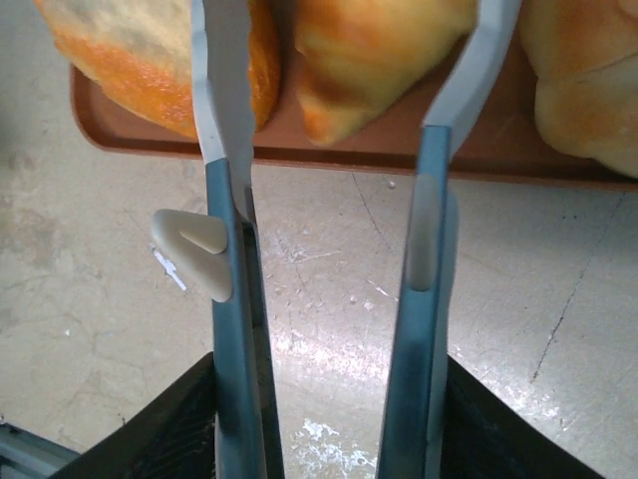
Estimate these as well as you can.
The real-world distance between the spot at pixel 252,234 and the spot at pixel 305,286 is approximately 0.113m.
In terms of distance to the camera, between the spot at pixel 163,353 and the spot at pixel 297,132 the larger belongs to the spot at pixel 163,353.
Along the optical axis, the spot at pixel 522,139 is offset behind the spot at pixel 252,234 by 0.064m.
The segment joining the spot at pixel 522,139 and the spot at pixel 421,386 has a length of 0.127m.
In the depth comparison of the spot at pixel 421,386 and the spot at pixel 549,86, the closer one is the spot at pixel 421,386.
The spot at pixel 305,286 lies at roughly 0.205m from the camera.
